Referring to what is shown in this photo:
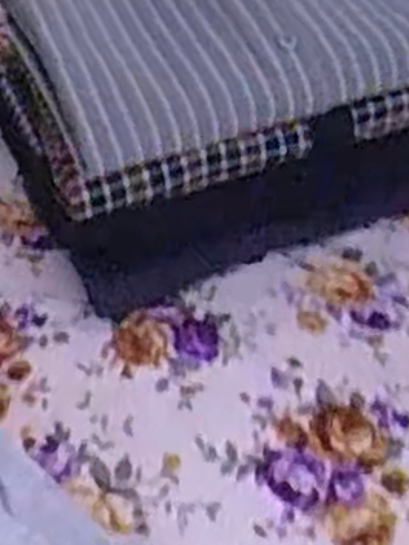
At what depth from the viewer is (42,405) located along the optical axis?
545 millimetres

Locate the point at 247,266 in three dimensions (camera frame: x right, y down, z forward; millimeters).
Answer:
(25, -4, 595)

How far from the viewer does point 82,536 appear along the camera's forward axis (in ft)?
1.566

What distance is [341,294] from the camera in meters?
0.577

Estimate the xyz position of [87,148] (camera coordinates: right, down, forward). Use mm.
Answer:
(-61, -65, 534)

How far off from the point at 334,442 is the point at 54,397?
0.478 feet

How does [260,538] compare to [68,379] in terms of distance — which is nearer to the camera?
[260,538]

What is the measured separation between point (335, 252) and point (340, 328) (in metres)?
0.056

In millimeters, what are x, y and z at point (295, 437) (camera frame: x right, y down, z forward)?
(45, 81, 523)

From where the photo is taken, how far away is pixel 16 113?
23.65 inches

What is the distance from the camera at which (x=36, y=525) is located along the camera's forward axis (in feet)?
1.584

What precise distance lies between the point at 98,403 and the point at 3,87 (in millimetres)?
208

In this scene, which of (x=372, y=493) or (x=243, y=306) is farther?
(x=243, y=306)

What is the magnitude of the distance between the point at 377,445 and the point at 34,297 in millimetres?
208

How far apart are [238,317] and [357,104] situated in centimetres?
13.3

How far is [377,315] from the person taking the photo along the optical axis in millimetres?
568

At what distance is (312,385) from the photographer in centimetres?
53.9

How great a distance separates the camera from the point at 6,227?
2.073 ft

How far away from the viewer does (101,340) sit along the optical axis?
56.5 centimetres

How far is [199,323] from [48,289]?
0.094m
